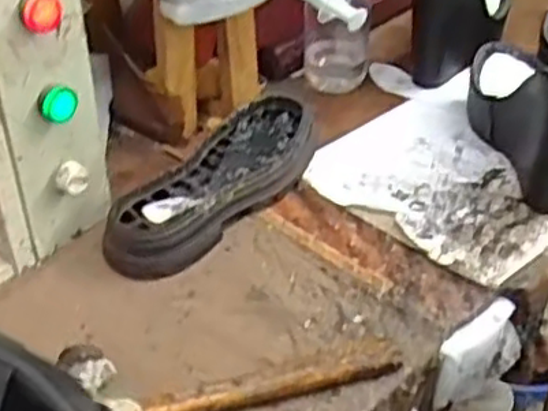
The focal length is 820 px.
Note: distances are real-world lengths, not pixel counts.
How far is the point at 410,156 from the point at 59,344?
14.71 inches

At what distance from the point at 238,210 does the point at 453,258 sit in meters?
0.188

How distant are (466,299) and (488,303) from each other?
0.055ft

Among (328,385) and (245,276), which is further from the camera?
(245,276)

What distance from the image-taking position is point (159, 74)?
792mm

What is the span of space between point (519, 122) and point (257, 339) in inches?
13.38

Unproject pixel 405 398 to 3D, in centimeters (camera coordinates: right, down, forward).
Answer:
(9.5, 14.0, 60.0)

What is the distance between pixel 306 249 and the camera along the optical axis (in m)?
0.701

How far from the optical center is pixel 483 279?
0.658 m

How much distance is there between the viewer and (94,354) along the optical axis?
0.572m

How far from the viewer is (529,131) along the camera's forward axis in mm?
791

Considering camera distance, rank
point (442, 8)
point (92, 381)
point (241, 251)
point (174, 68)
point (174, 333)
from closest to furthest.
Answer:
point (92, 381) < point (174, 333) < point (241, 251) < point (174, 68) < point (442, 8)

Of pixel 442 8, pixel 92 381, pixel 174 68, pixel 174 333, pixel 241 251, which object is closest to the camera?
pixel 92 381

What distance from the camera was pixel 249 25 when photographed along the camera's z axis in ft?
2.579

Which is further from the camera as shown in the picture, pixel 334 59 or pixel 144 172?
pixel 334 59

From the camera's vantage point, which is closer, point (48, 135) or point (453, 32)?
point (48, 135)

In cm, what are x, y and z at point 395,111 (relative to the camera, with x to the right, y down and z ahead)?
(12.6, -9.8, 85.7)

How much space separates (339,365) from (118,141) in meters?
0.374

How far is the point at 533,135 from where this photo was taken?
794 mm

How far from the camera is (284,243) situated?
0.707 m

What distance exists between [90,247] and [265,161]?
180 mm

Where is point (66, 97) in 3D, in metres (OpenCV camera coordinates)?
(-0.158, -0.082, 0.624)

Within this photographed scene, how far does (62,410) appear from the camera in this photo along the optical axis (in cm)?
22.9
